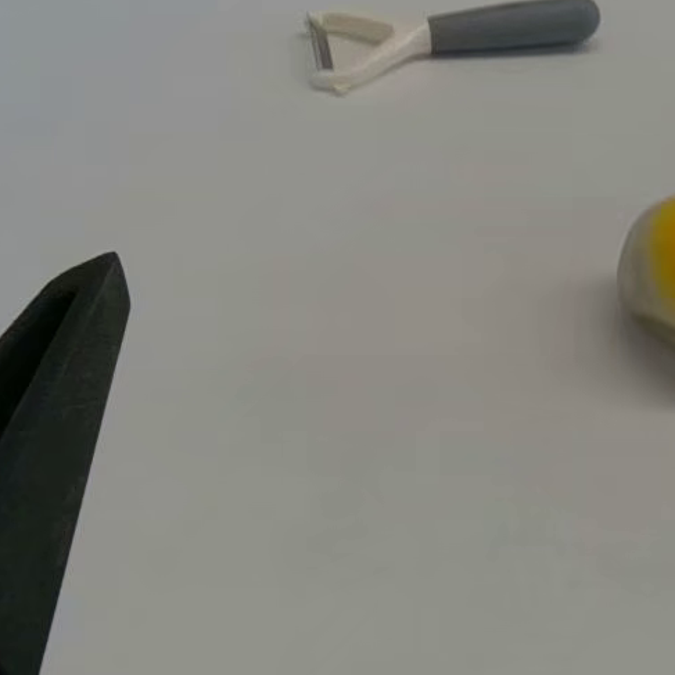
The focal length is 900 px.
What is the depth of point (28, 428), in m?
0.086
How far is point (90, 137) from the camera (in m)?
0.382
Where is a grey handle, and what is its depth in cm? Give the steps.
Position in the image: (552, 20)
Edges: (431, 34), (599, 17)
Apparent size = √((599 − 431)² + (34 − 17)²) = 169 px
Actual size ≈ 8.1 cm
Distance = focal length × actual size / apparent size = 900 × 8.1 / 169 = 43.1 cm
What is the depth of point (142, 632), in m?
0.217
